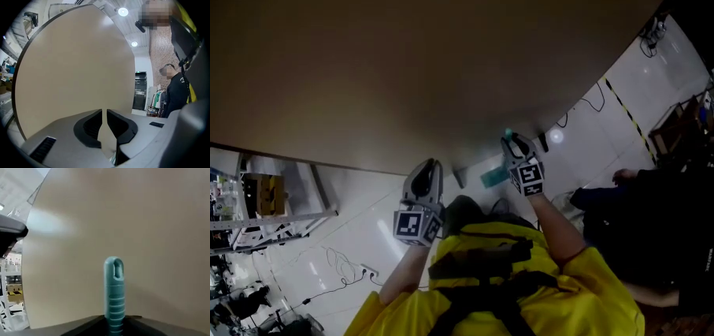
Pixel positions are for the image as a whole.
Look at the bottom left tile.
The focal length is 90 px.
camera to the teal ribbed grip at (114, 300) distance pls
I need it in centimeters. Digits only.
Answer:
8
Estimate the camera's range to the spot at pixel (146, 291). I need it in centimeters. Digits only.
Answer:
14
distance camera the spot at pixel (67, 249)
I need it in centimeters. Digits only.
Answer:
21
